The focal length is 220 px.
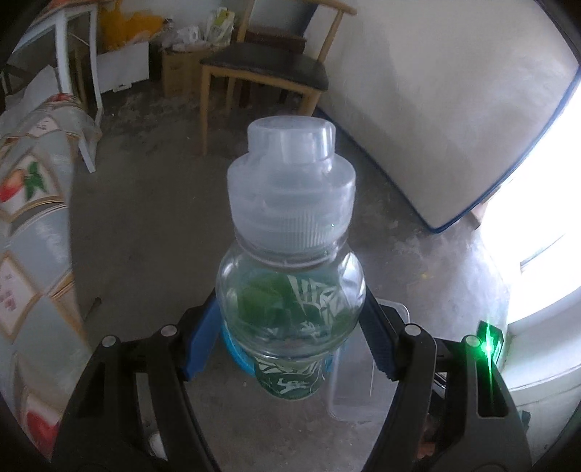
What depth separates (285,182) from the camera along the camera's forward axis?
7.1 cm

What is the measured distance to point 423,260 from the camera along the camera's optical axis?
34.03 inches

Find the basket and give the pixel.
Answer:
(232, 345)

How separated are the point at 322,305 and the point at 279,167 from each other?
0.055 meters

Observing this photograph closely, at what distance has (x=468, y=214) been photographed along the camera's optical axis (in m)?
1.243

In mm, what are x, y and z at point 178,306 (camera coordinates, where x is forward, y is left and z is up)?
(527, 309, -207)

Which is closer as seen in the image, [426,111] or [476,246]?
[426,111]

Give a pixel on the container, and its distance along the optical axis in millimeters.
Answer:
(356, 381), 540 millimeters

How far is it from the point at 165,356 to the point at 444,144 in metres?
1.112

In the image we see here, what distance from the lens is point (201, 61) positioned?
1.600ft

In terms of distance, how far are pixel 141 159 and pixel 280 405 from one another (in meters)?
1.000

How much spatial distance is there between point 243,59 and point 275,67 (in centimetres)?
10.7

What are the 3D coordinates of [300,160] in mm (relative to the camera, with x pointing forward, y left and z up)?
(72, -3, 23)

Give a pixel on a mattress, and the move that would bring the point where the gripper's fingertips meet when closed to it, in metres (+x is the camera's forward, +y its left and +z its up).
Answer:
(454, 109), offset (0.535, -0.705, 0.563)

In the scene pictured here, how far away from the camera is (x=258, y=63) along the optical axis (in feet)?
1.768

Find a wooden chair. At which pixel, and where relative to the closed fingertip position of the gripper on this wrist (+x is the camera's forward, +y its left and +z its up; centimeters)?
[265, 69], offset (39.2, 7.6, 50.5)

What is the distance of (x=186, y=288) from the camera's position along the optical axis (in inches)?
22.07

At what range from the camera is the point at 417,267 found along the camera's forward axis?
83.3 centimetres

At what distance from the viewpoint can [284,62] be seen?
23.14 inches

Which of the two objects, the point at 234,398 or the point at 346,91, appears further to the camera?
the point at 346,91

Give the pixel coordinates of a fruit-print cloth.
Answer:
(33, 232)

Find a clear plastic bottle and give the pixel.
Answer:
(291, 283)

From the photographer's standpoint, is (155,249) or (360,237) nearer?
(155,249)
